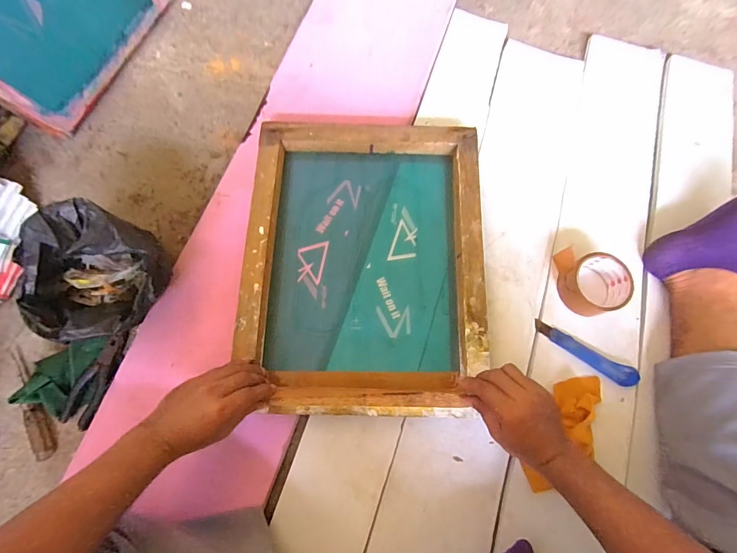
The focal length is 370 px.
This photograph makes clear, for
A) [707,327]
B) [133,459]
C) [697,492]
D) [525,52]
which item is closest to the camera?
[133,459]

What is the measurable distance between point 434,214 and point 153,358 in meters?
0.494

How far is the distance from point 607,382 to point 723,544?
0.666 ft

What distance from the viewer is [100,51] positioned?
2.152ft

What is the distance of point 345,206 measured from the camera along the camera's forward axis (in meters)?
0.632

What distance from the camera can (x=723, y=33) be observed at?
2.414 ft

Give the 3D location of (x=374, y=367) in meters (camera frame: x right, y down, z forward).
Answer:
(0.009, 0.137, 0.560)

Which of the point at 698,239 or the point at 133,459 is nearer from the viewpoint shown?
the point at 133,459

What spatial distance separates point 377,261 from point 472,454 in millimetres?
317

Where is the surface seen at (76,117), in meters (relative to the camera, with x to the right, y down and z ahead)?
(-0.513, -0.279, 0.655)

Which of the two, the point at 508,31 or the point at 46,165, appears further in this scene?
the point at 508,31

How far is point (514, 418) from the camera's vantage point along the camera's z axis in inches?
17.23

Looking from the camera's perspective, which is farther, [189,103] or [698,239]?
[189,103]

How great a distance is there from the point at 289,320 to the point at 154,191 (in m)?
0.347

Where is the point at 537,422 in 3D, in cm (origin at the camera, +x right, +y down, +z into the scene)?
(19.4, 16.8, 42.9)

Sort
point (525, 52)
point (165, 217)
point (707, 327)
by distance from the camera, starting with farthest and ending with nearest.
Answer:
point (525, 52)
point (165, 217)
point (707, 327)

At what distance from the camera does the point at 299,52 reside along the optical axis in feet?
2.313

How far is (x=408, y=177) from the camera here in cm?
64.1

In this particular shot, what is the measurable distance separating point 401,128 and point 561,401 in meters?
0.491

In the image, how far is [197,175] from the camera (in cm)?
66.5

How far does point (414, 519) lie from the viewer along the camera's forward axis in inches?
20.22

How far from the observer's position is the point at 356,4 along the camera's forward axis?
72.4 centimetres

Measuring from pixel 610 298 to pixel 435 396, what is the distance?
1.066 ft
